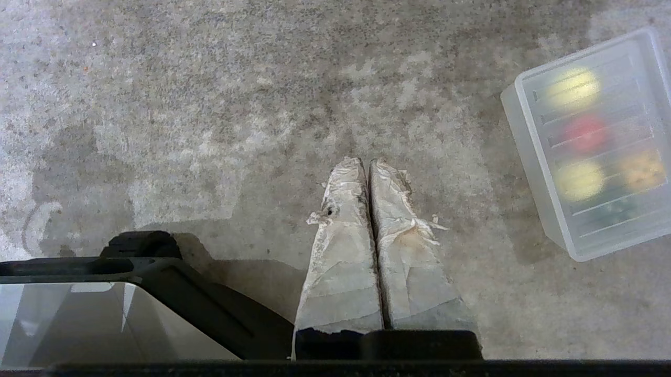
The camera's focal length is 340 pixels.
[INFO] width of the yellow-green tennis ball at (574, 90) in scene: 69 mm
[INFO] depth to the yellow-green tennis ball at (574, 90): 450 mm
